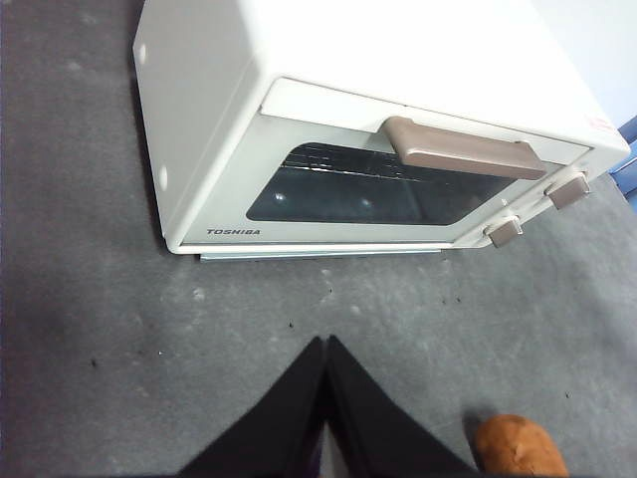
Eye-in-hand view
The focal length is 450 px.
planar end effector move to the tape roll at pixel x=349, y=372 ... tape roll not visible
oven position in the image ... x=378, y=130
